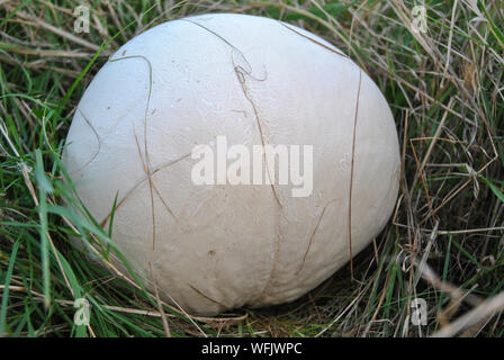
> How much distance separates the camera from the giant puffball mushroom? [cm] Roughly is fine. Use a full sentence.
From where the picture was taken, the giant puffball mushroom is about 67 centimetres away.
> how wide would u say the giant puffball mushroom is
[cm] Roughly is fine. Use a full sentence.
The giant puffball mushroom has a width of 30 centimetres.
